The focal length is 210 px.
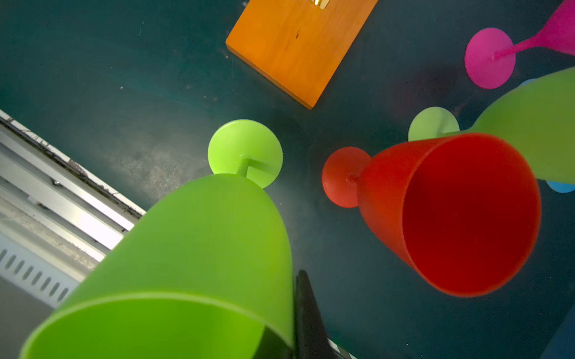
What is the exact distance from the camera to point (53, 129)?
0.240 metres

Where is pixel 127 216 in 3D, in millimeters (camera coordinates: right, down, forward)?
(-196, 41, 262)

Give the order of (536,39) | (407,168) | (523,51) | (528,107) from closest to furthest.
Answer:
(407,168) → (528,107) → (536,39) → (523,51)

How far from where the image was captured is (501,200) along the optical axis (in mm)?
132

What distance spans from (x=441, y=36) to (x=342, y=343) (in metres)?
0.413

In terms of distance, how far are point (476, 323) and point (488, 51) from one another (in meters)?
0.363

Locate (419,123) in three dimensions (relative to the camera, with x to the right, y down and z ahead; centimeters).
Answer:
(17.5, -7.1, 27.3)

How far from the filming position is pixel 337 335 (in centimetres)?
30.3

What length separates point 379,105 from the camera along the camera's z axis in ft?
0.878

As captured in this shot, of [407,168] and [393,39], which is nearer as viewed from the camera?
[407,168]

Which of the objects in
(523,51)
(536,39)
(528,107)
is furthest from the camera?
(523,51)

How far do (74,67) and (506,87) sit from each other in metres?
0.552

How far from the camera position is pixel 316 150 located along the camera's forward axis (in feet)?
0.880

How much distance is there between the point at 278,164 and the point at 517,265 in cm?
15.8

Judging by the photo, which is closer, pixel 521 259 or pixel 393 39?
pixel 521 259

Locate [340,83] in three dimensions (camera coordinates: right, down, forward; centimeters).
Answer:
(6.9, -11.6, 26.0)

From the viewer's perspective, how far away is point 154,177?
0.256 meters

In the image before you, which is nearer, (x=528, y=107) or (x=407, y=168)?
(x=407, y=168)

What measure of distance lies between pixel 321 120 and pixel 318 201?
0.319 ft

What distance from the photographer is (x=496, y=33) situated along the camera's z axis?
268 mm

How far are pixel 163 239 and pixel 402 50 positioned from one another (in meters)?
0.323

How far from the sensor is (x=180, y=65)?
0.240 metres

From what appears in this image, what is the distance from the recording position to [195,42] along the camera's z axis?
23.8cm
